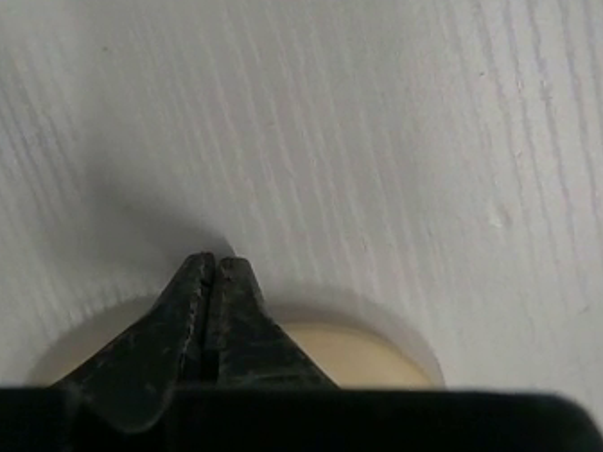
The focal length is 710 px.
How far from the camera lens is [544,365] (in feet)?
0.575

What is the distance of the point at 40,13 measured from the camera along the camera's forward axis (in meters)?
0.124

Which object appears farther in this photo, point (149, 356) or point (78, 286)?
point (78, 286)

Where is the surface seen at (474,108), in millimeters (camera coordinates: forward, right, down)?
(145, 35, -24)

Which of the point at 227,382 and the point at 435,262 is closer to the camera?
the point at 227,382

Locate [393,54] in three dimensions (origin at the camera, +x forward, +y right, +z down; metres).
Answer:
(0.138, 0.018, -0.034)

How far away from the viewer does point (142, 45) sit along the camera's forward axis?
0.130 meters

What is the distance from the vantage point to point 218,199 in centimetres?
14.5

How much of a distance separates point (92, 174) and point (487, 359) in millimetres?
101

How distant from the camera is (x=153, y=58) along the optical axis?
0.131 m

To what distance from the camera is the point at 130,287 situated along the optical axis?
15.0 cm

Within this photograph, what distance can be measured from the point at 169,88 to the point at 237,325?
0.054 meters

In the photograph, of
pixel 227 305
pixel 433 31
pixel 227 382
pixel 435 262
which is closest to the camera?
pixel 227 382

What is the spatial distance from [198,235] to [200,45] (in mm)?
40

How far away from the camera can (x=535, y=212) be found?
0.158 meters

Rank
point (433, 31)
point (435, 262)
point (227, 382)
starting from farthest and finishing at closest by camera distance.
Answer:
point (435, 262) → point (433, 31) → point (227, 382)

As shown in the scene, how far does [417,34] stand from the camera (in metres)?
0.138

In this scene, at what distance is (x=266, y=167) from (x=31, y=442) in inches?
4.43

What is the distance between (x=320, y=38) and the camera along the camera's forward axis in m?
0.135

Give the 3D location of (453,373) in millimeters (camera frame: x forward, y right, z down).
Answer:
(172, 36, 35)

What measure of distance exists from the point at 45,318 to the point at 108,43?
0.061 m

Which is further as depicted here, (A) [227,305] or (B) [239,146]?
(B) [239,146]

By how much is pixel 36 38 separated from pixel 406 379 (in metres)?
0.109
